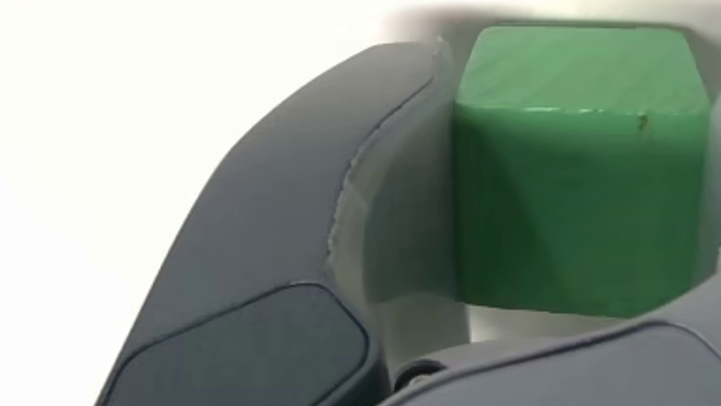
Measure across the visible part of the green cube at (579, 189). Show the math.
Physical span ≈ 5.1 cm
Opposite edges: (576, 311), (583, 28)
Span in pixels = √((583 − 576)² + (311 − 28)²) = 283 px
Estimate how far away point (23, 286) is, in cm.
22.2
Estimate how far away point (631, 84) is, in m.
0.12
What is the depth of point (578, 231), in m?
0.12
